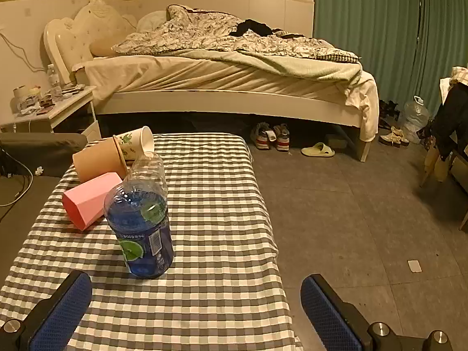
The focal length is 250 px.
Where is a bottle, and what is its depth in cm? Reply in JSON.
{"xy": [135, 205], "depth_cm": 25.8}
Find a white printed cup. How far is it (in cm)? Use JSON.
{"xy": [137, 141], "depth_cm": 47.6}
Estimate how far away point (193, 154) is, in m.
0.536
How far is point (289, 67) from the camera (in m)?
1.184
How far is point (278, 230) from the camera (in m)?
1.043
